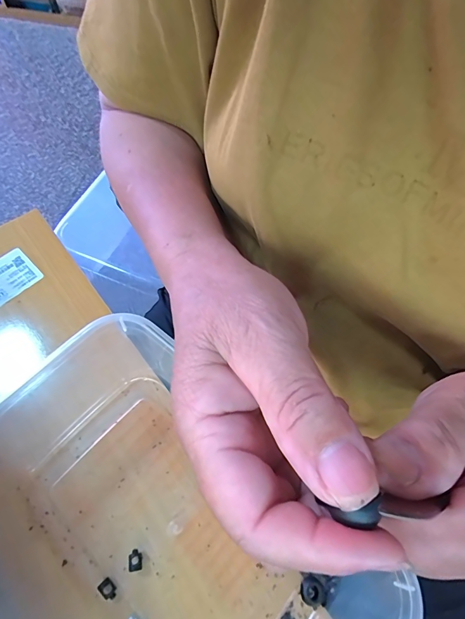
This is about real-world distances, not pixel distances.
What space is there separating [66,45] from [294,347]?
1.734 m

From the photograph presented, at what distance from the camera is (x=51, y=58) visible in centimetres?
136.6

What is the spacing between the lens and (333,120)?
0.163 meters

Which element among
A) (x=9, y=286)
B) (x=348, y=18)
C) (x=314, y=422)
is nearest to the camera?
(x=314, y=422)

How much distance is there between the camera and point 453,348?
0.633ft

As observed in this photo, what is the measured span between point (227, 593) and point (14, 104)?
4.960ft

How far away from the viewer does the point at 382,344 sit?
0.230m

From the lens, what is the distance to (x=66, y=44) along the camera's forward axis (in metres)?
1.380

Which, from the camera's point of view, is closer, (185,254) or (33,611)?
(185,254)

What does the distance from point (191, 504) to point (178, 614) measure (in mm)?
64

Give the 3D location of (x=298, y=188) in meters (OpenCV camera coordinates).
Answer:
(0.033, -0.060, 0.183)

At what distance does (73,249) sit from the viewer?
26.78 inches

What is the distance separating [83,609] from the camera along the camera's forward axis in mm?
240

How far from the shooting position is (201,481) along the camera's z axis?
0.112m

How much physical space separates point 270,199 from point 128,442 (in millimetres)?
215

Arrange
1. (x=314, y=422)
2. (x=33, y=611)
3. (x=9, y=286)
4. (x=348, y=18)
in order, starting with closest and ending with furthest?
(x=314, y=422) → (x=348, y=18) → (x=33, y=611) → (x=9, y=286)

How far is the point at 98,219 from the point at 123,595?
0.616 m

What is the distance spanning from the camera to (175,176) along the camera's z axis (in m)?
0.225

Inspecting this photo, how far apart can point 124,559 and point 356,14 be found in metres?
0.331

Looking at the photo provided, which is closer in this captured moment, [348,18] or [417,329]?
[348,18]

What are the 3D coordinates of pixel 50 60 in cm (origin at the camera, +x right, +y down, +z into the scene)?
(-67.6, -92.5, 136.4)

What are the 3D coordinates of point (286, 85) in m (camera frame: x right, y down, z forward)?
(0.024, -0.099, 0.163)

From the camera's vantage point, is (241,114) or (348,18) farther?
(241,114)
